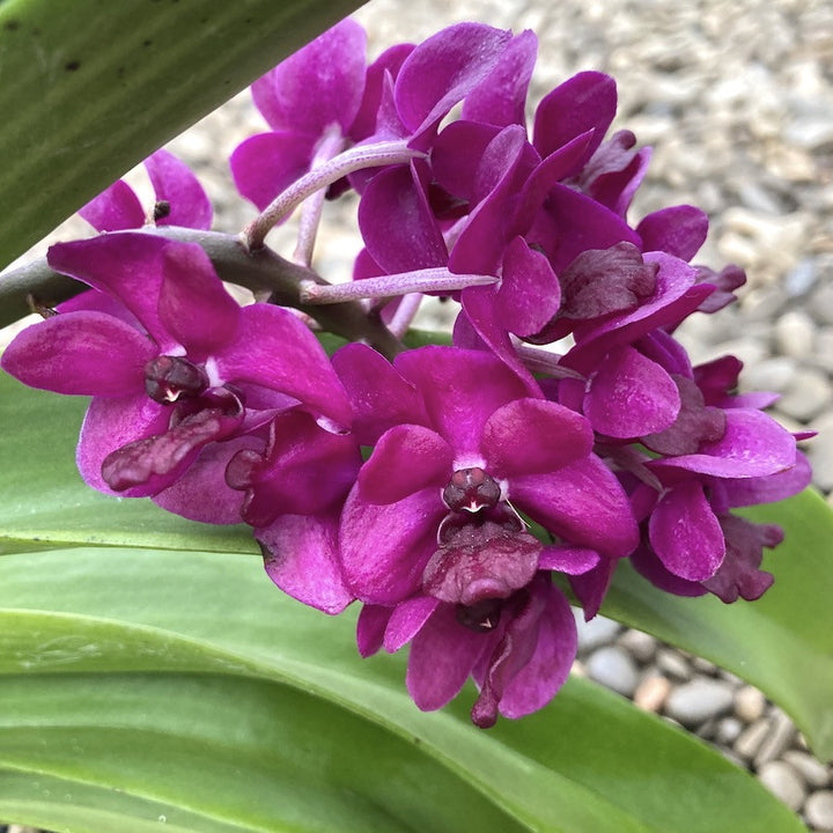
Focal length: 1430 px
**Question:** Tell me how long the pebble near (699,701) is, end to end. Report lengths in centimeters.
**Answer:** 1.6 cm.

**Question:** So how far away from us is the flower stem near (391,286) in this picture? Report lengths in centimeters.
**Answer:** 16.0 cm.

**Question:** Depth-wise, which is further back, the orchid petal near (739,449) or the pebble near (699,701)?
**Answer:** The pebble.

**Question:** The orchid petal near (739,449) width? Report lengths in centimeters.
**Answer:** 0.8 cm.

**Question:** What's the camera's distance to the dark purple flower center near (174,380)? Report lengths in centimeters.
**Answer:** 15.5 cm.

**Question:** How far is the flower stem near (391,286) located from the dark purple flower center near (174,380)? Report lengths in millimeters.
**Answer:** 26 mm.

